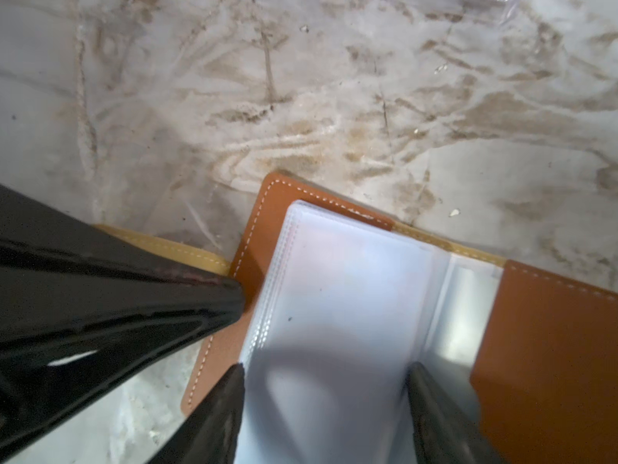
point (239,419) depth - 9 centimeters
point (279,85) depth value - 12 centimeters
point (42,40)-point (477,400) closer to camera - point (477,400)
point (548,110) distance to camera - 10 centimeters
